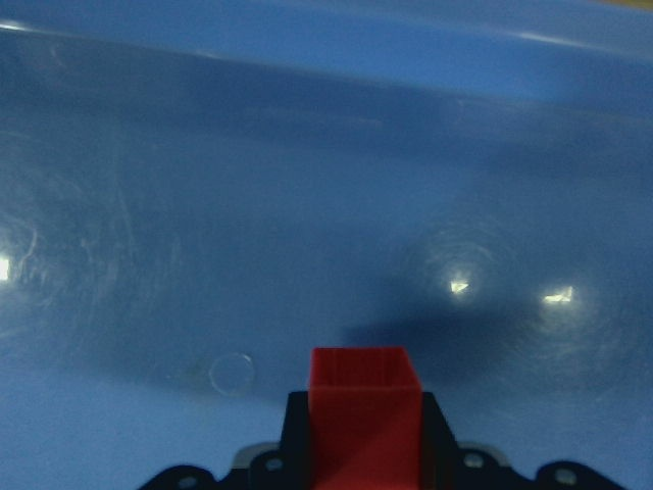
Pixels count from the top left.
[request] which is deeper the surface at 546,446 or the surface at 595,69
[A] the surface at 595,69
[B] the surface at 546,446
[reply] [B]
[request] Say which is nearer to the lens: the surface at 349,327 or the surface at 420,419.
[A] the surface at 420,419
[B] the surface at 349,327
[reply] [A]
[request] What's the distance to the surface at 625,401 from the camera position?
[A] 43.2 cm
[B] 28.2 cm
[C] 66.2 cm
[D] 18.4 cm
[reply] [D]
[request] Give me the depth of the surface at 622,174.
[A] 17.1 cm
[B] 26.5 cm
[reply] [A]
[request] Distance between the surface at 595,69 and the surface at 625,401 please
[A] 20.7 cm
[B] 12.6 cm
[C] 7.7 cm
[D] 4.7 cm
[reply] [B]
[request] Depth to the surface at 347,345, please.
[A] 33.6 cm
[B] 17.3 cm
[reply] [B]
[request] Tell me the distance between the surface at 546,446 and the surface at 347,345.
[A] 24.3 cm
[B] 8.9 cm
[C] 5.4 cm
[D] 14.7 cm
[reply] [B]
